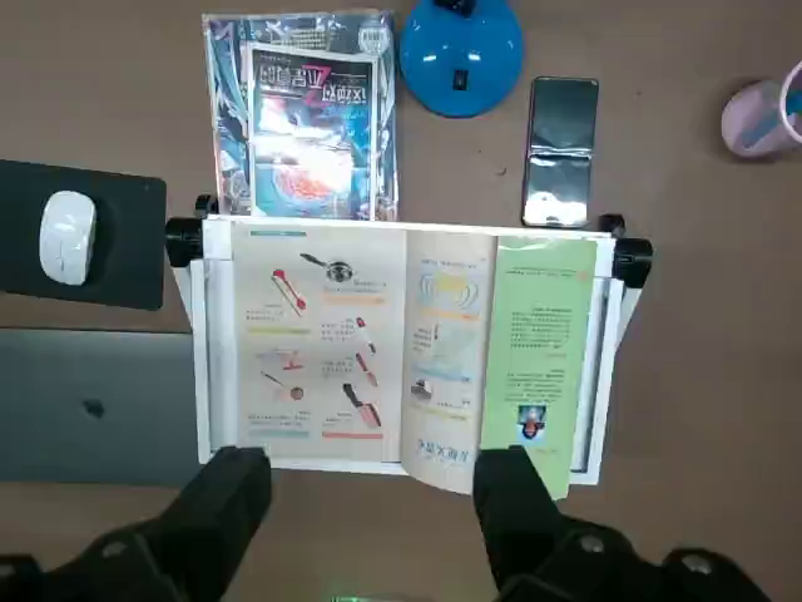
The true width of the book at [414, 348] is 327 mm.
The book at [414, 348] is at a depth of 462 mm.
